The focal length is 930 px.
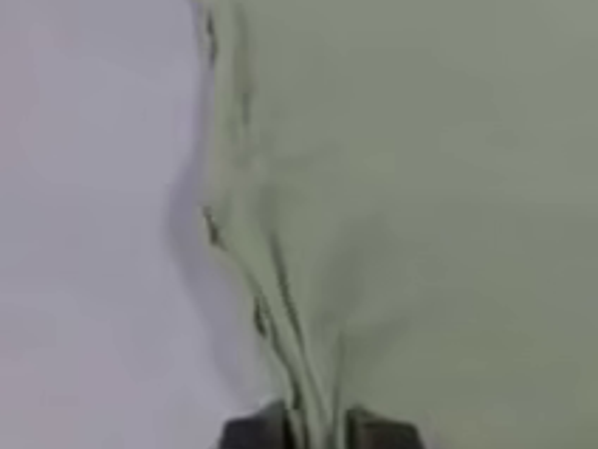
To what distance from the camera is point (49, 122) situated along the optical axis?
12.43 inches

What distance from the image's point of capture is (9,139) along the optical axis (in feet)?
0.995

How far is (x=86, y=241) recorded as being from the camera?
0.888 ft

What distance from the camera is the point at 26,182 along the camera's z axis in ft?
0.943
